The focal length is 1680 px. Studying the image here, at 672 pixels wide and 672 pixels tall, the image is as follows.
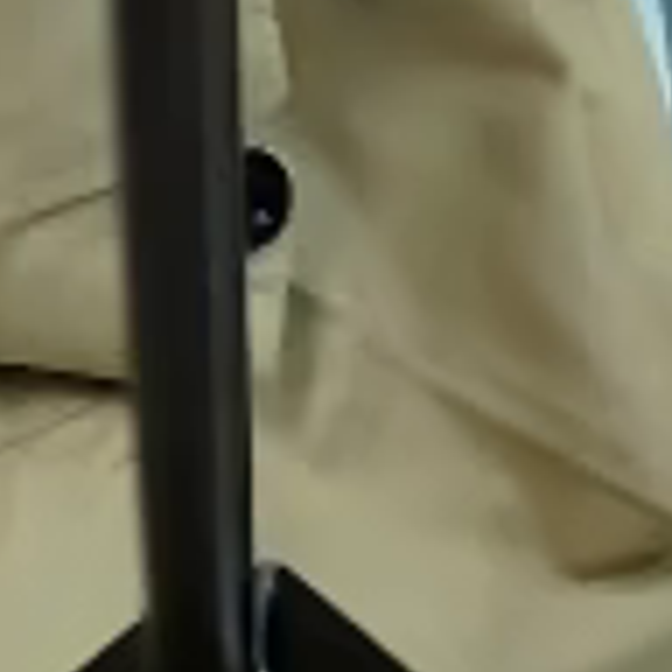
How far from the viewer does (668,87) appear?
0.419 metres

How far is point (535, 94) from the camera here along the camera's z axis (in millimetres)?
352

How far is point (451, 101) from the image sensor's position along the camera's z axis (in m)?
0.355

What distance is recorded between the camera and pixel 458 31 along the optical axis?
35.5 centimetres

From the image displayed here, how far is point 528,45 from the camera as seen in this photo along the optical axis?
35.4 centimetres
